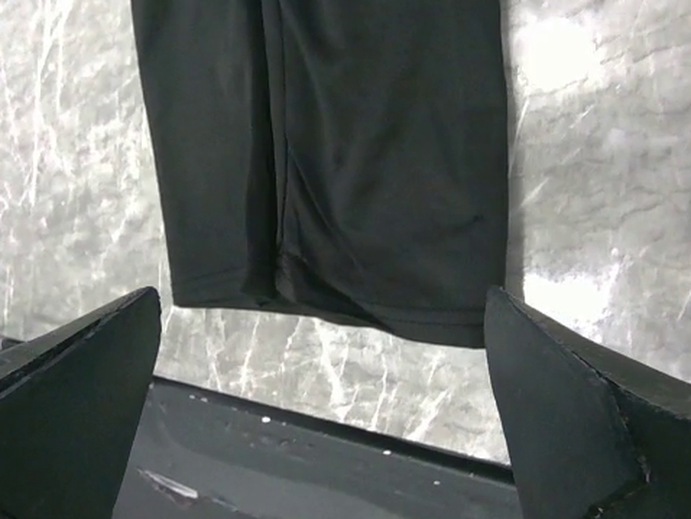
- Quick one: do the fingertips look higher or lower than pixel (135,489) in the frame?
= higher
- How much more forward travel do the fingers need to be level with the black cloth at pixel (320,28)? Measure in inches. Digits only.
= 6.2
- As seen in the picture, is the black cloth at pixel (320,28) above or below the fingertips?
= above
